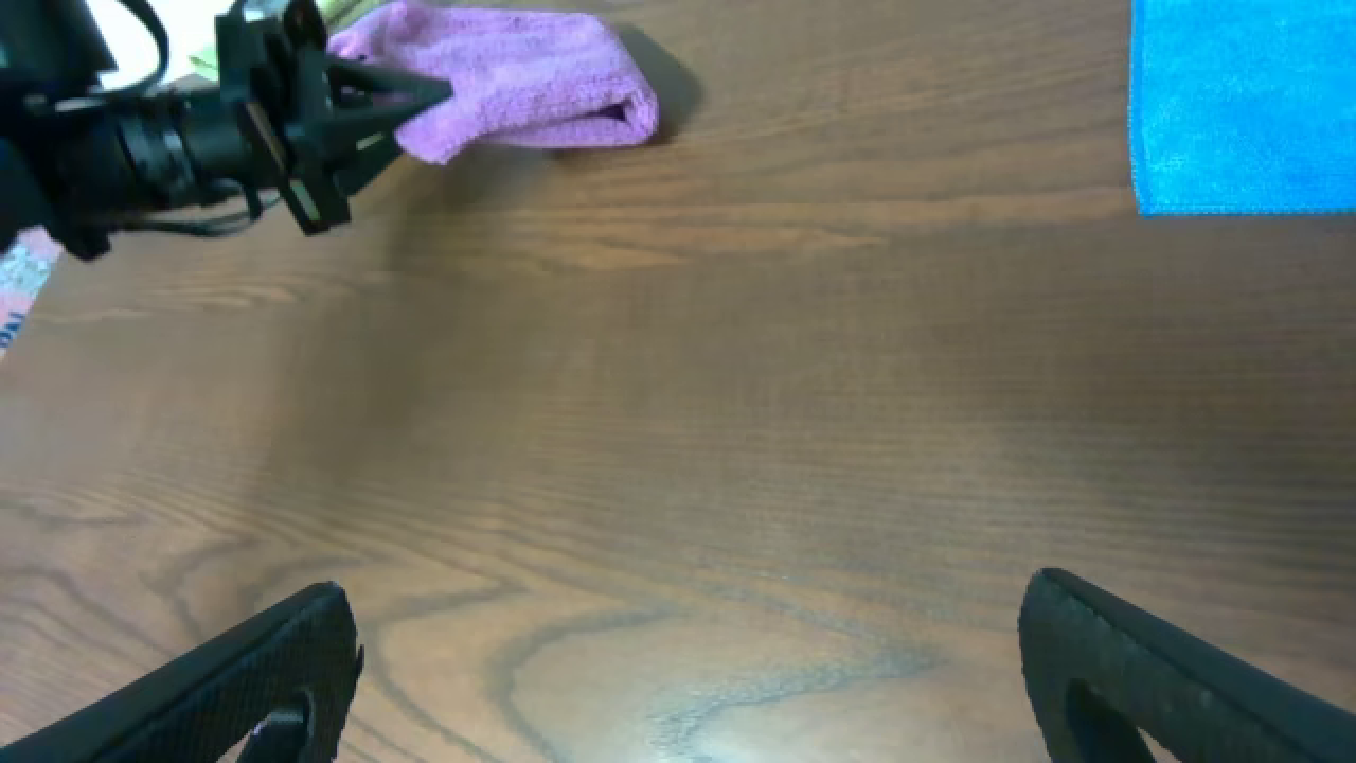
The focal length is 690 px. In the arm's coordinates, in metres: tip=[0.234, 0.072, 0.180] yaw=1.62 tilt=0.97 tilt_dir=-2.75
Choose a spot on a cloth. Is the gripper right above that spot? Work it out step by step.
Cloth: pixel (1240, 64)
Going straight down, the gripper lands at: (903, 685)
Error right in the picture ≈ 0.164 m
Error up in the picture ≈ 0.224 m
Picture right, in the arm's axes = (cos(yaw), sin(yaw)) = (cos(1.62), sin(1.62)) = (-0.049, 0.999)
Picture up, in the arm's axes = (-sin(yaw), cos(yaw)) = (-0.999, -0.049)
Move = error right · picture right + error up · picture up = 0.164 · (-0.049, 0.999) + 0.224 · (-0.999, -0.049) = (-0.232, 0.153) m
Target = tip + move = (0.234, 0.072) + (-0.232, 0.153) = (0.002, 0.225) m
Length of the move = √((-0.232)² + 0.153²) = 0.278 m
Lined up (within 0.02 m)? 0.278 ≥ 0.02, so no
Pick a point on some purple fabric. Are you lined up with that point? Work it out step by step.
Purple fabric: pixel (554, 92)
Going straight down, the gripper lands at: (903, 685)
Error right in the picture ≈ -0.129 m
Error up in the picture ≈ 0.291 m
Picture right, in the arm's axes = (cos(yaw), sin(yaw)) = (cos(1.62), sin(1.62)) = (-0.049, 0.999)
Picture up, in the arm's axes = (-sin(yaw), cos(yaw)) = (-0.999, -0.049)
Move = error right · picture right + error up · picture up = -0.129 · (-0.049, 0.999) + 0.291 · (-0.999, -0.049) = (-0.284, -0.143) m
Target = tip + move = (0.234, 0.072) + (-0.284, -0.143) = (-0.050, -0.071) m
Length of the move = √((-0.284)² + (-0.143)²) = 0.318 m
Lined up (within 0.02 m)? 0.318 ≥ 0.02, so no
